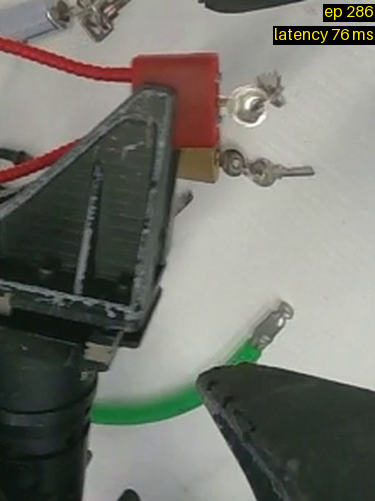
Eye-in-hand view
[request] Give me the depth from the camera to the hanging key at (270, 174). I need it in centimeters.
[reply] The camera is 35.6 centimeters from the hanging key at (270, 174).
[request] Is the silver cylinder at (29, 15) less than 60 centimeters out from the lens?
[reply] yes
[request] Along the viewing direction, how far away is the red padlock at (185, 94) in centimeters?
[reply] Looks like 23.0 centimeters.
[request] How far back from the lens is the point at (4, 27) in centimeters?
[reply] Depth: 35.1 centimeters.
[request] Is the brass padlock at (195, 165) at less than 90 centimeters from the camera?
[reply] yes
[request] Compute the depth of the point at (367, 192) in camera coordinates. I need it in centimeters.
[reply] 34.4 centimeters.
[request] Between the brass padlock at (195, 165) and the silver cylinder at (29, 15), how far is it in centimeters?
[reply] 12.2 centimeters or so.
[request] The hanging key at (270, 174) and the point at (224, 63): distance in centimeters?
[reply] About 6.4 centimeters.
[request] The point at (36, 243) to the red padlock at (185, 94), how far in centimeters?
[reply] It's about 7.9 centimeters.
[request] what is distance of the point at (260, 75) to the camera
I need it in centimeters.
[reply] Looks like 33.5 centimeters.
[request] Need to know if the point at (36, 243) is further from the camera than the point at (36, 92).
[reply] no
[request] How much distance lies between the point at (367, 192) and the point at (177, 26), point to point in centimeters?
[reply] It's about 13.1 centimeters.
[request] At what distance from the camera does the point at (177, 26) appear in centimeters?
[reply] 33.9 centimeters from the camera.
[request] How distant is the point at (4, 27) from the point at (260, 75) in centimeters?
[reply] About 14.4 centimeters, straight-line.
